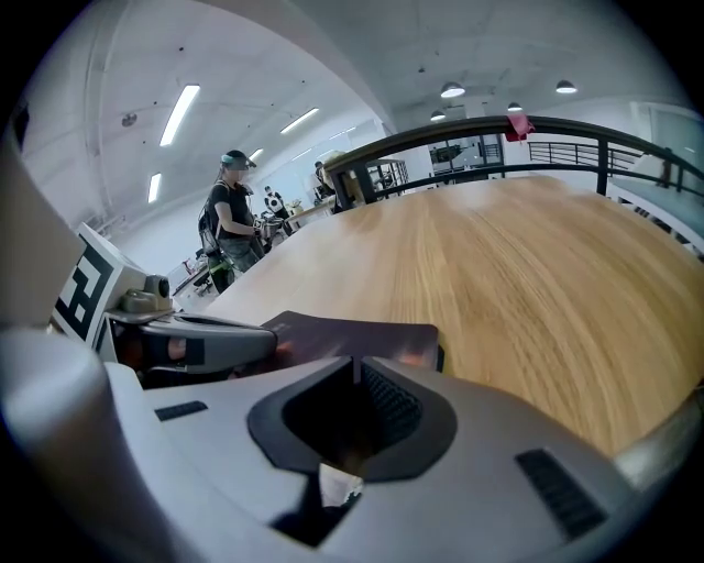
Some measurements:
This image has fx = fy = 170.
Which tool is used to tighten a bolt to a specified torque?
A torque wrench
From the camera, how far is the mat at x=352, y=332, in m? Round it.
0.15 meters
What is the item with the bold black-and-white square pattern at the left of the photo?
A visual tracking marker
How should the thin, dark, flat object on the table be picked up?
Grasp it gently by an edge
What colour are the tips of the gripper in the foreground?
The tips of the gripper are black.
